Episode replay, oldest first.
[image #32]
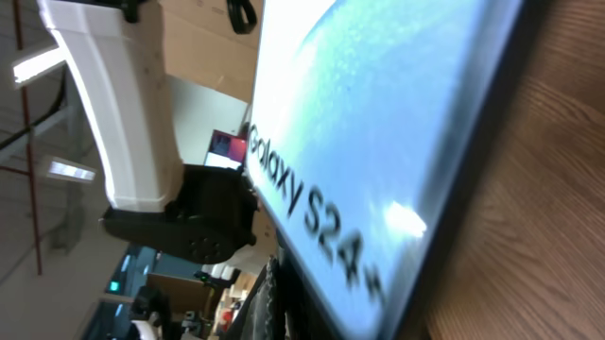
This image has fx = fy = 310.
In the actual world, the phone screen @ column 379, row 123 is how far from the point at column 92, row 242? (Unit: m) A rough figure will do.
4.8
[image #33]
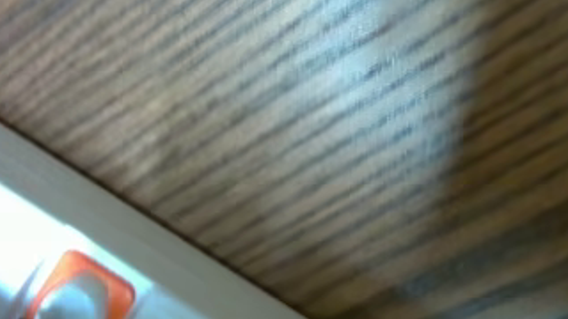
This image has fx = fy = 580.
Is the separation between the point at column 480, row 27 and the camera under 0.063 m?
Nope.
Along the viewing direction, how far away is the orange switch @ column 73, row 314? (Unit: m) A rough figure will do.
0.1
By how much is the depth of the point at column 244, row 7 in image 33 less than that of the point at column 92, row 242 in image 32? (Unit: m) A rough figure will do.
3.8
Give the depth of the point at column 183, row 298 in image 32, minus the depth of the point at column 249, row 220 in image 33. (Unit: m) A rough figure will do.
3.1
